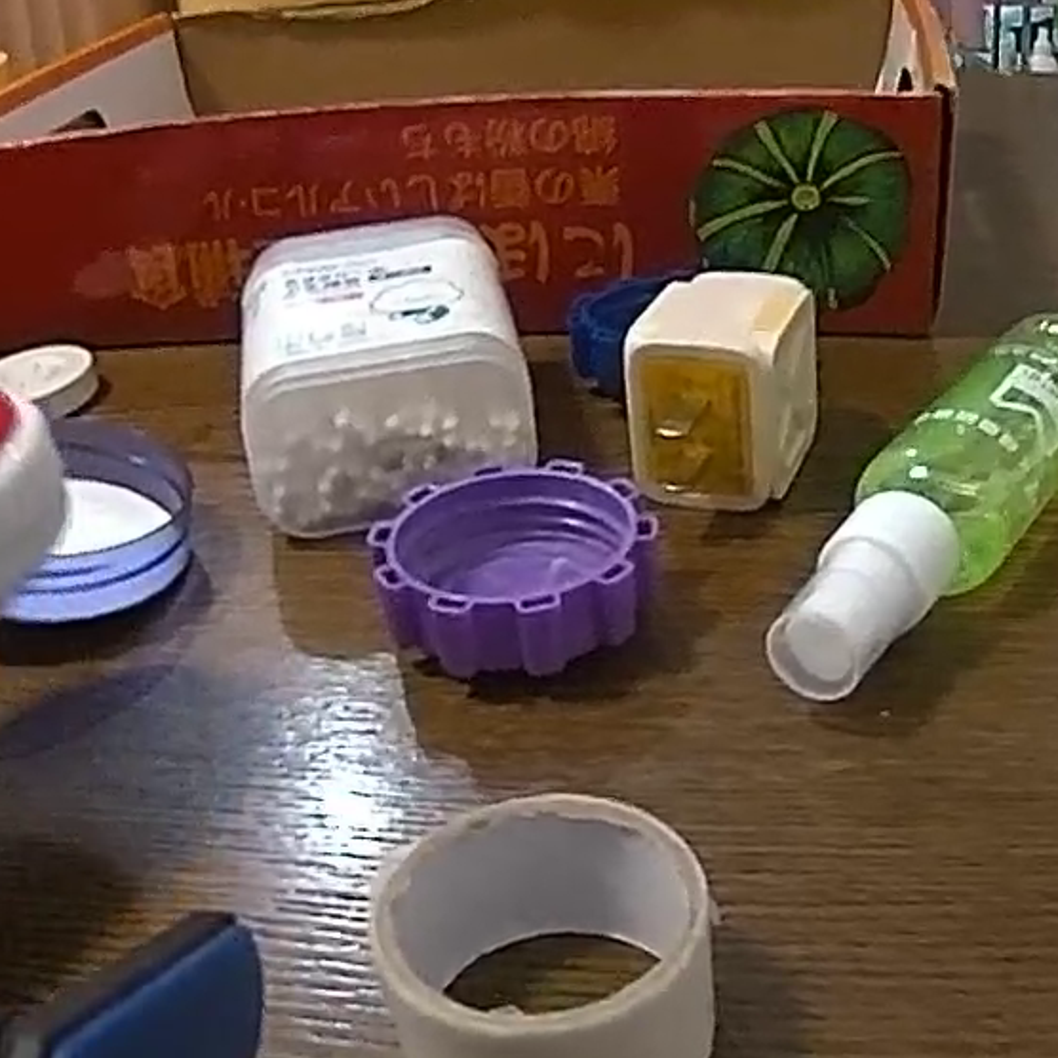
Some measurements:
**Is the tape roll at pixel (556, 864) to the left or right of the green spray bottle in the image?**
Left.

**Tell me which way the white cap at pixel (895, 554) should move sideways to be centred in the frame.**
Left.

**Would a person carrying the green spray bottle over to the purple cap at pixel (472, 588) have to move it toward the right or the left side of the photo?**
Left.

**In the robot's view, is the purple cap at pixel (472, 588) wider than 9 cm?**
No.

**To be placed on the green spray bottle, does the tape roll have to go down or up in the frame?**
Up.

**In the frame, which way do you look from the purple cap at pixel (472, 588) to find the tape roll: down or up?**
Down.

